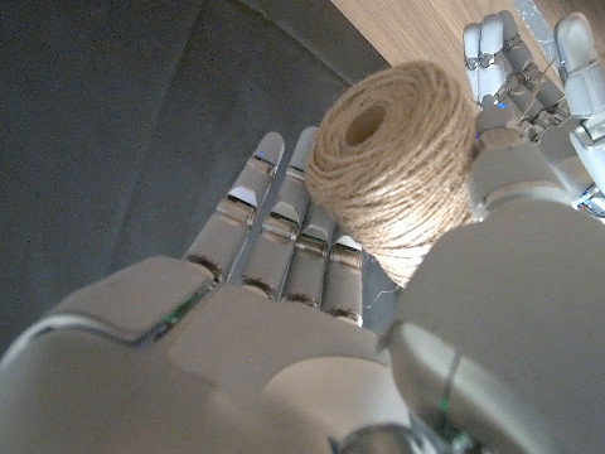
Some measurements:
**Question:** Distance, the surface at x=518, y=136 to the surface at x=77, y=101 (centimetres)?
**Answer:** 57.3 centimetres

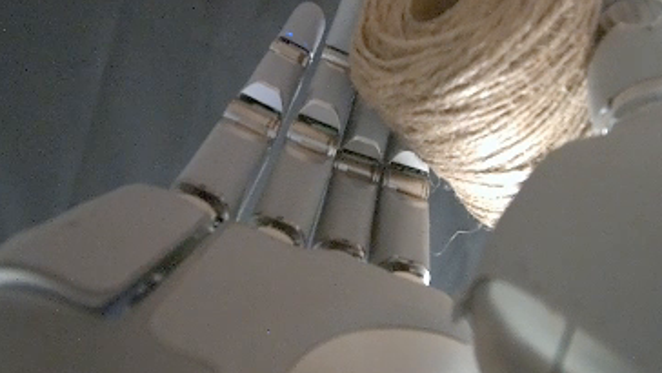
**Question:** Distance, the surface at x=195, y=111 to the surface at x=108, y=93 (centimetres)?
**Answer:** 9.7 centimetres

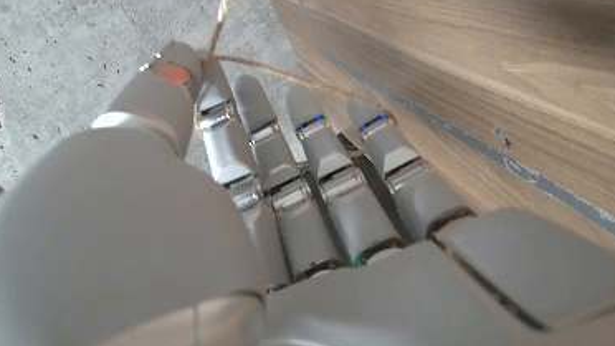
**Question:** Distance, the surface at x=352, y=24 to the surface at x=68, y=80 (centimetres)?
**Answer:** 61.5 centimetres

